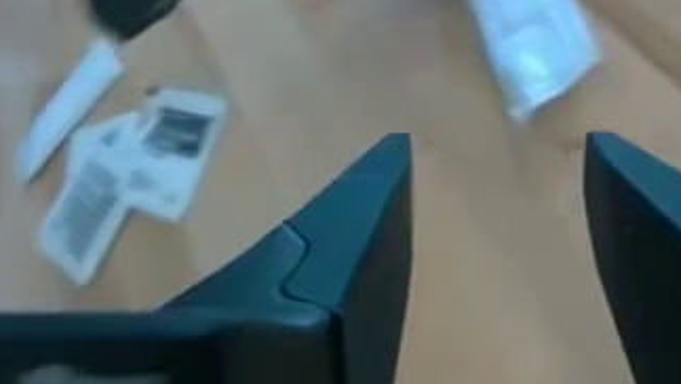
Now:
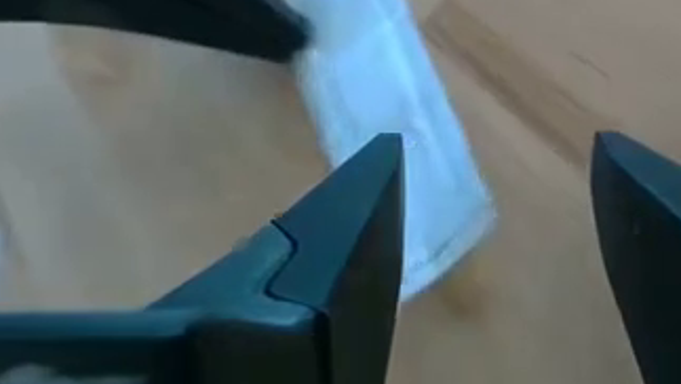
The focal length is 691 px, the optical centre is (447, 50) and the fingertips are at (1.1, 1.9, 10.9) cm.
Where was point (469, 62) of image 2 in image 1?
[597, 4]
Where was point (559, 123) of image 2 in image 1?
[656, 49]
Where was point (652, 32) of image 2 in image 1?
out of view
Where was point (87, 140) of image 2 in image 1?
[296, 38]
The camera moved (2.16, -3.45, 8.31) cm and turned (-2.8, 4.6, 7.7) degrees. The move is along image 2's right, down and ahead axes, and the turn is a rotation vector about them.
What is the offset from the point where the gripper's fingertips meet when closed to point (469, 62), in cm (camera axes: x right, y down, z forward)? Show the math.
Match in image 1: (597, 4)
Lens distortion: small
Corrected for the turn = (597, 4) rotated by (2.8, -4.6, -7.7) degrees = (531, -45)
Shift in y = -45 − 62 = -107 px
Pixels from centre = -45 − 50 = -95 px
Depth = (focal length × move down − pixels from centre × move ahead) ÷ shift = (691 × (-3.45) − (-95) × 8.31) ÷ (-107) = (-2383.95 − (-789.45)) ÷ (-107) = -1594.5 ÷ (-107) = 14.9 cm
Right of the camera = (x − centre x) × depth ÷ focal length = (469 − 447) × 14.9 ÷ 691 = 0.5 cm
Down from the camera = (y − centre y) × depth ÷ focal length = (62 − 50) × 14.9 ÷ 691 = 0.3 cm
Offset = (right, down, depth) − fingertips = (0.5, 0.3, 14.9) − (1.1, 1.9, 10.9) = (-0.6, -1.6, 4.0) cm
Is that point where the fingertips would close? no
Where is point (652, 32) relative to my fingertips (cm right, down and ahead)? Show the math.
Match in image 1: out of view, so can't triangulate
Depth ≈ 12.8 cm
Right of the camera = (x − centre x) × depth ÷ focal length = (652 − 447) × 12.8 ÷ 691 = 3.8 cm
Down from the camera = (y − centre y) × depth ÷ focal length = (32 − 50) × 12.8 ÷ 691 = -0.3 cm
Offset = (right, down, depth) − fingertips = (3.8, -0.3, 12.8) − (1.1, 1.9, 10.9) = (2.7, -2.2, 1.9) cm
Is that point where the fingertips would close? no
